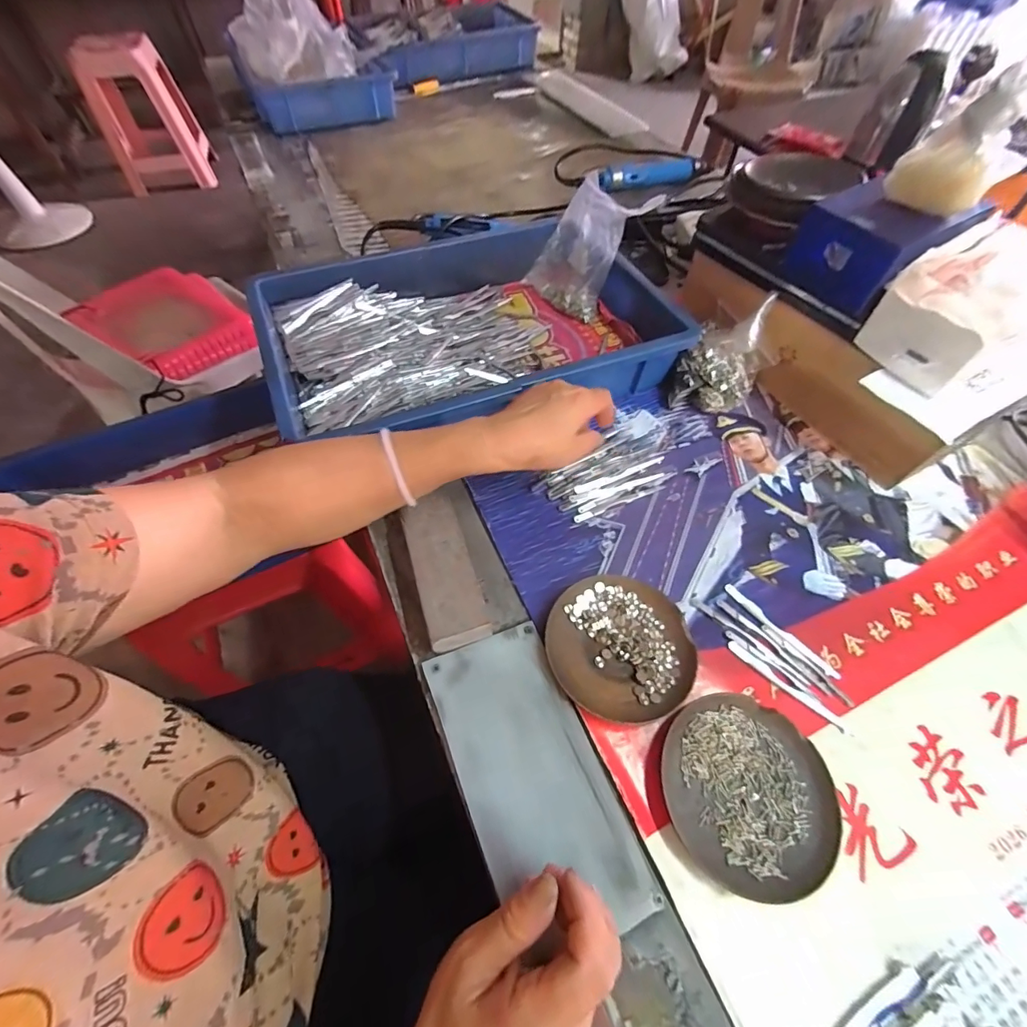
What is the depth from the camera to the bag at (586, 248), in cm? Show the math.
Opposite edges: (616, 202), (553, 307)
True size across the line of sight ≈ 16.0 cm
Size in pixels = sqrt((616 - 553)^2 + (307 - 202)^2) = 122 px
Focal length ≈ 450 px
Depth = focal length * true size / size in pixels = 450 * 16.0 / 122 = 59.0 cm
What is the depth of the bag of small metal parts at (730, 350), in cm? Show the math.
Opposite edges: (771, 293), (726, 412)
True size across the line of sight ≈ 14.0 cm
Size in pixels = sqrt((771 - 726)^2 + (412 - 293)^2) = 127 px
Depth = focal length * true size / size in pixels = 450 * 14.0 / 127 = 49.6 cm
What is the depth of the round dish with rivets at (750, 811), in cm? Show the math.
Opposite edges: (748, 697), (749, 900)
True size across the line of sight ≈ 14.1 cm
Size in pixels = sqrt((749 - 748)^2 + (900 - 697)^2) = 203 px
Depth = focal length * true size / size in pixels = 450 * 14.1 / 203 = 31.3 cm
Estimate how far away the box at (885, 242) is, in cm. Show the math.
Opposite edges: (845, 323), (987, 203)
True size across the line of sight ≈ 16.8 cm
Size in pixels = sqrt((987 - 845)^2 + (323 - 203)^2) = 186 px
Depth = focal length * true size / size in pixels = 450 * 16.8 / 186 = 40.6 cm
